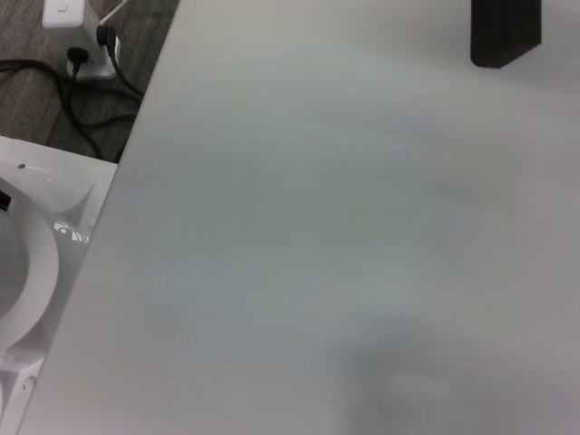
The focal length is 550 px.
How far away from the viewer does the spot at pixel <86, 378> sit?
0.202 m.

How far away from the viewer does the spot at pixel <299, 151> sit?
0.226 m.

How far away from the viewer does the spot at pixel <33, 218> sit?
0.617 m.

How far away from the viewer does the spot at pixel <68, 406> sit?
0.200 m.

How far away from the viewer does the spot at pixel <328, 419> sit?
0.196 m.

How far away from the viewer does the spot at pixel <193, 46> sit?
0.241 m.

